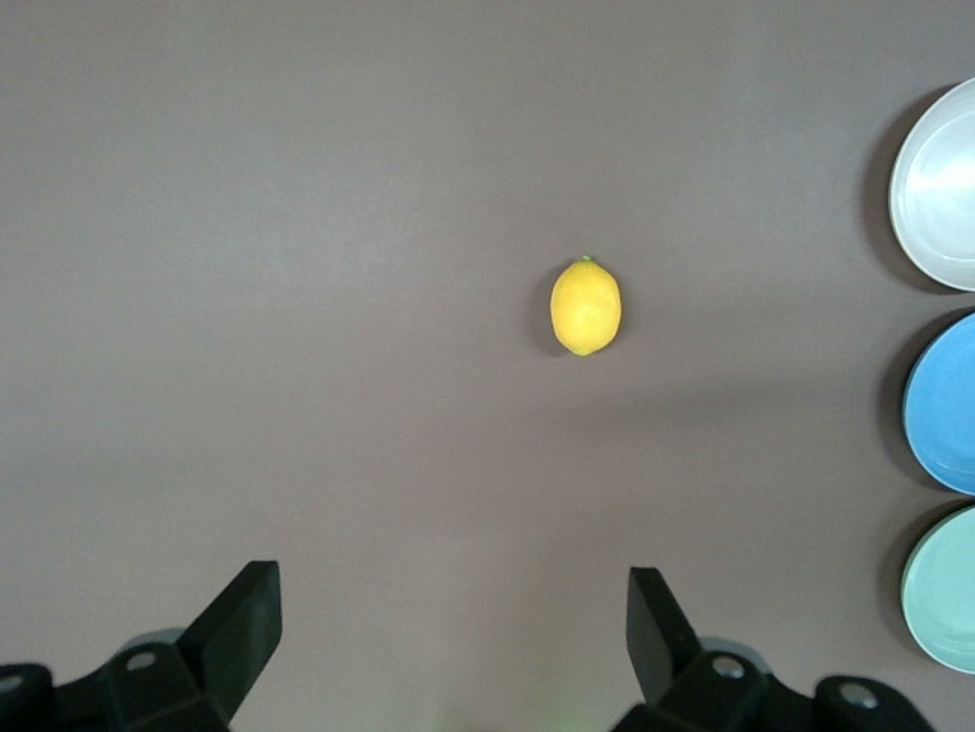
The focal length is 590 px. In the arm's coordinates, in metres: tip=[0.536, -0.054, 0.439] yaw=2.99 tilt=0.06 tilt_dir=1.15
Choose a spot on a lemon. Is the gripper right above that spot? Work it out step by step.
Lemon: at (587, 305)
Going straight down, the gripper lands at: (489, 370)
Error right in the picture: about 0.091 m
Error up in the picture: about 0.066 m
Picture right, in the arm's axes = (cos(yaw), sin(yaw)) = (cos(2.99), sin(2.99)) = (-0.989, 0.151)
Picture up, in the arm's axes = (-sin(yaw), cos(yaw)) = (-0.151, -0.989)
Move = error right * picture right + error up * picture up = 0.091 * (-0.989, 0.151) + 0.066 * (-0.151, -0.989) = (-0.100, -0.052) m
Goal = tip + move = (0.536, -0.054) + (-0.100, -0.052) = (0.436, -0.106) m
Distance to move = sqrt((-0.100)^2 + (-0.052)^2) = 0.113 m
Lined up (within 0.02 m)? 0.113 >= 0.02, so no
